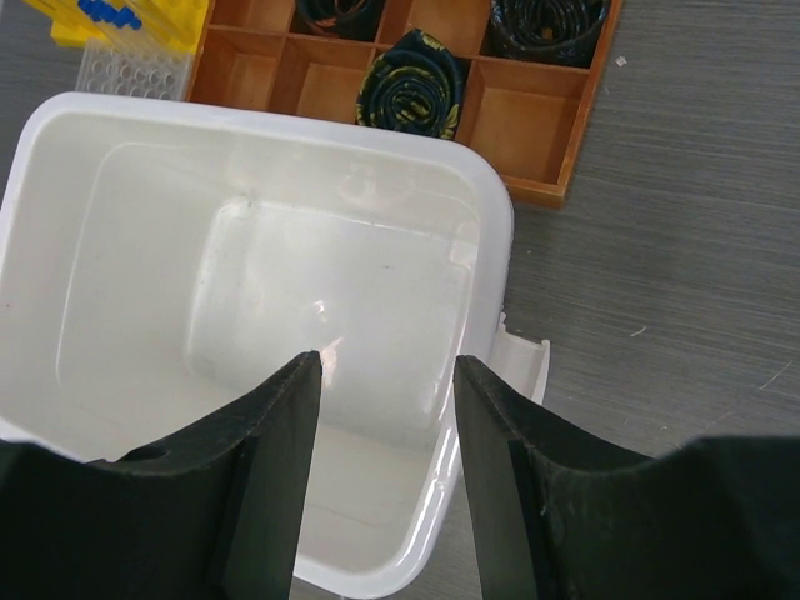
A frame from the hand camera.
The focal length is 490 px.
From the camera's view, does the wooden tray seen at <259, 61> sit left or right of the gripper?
Left.
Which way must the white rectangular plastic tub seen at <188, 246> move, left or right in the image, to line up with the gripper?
Right.
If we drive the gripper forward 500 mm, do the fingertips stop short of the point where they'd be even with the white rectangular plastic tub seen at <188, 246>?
No.
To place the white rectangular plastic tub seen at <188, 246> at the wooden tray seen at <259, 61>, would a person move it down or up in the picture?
Up.
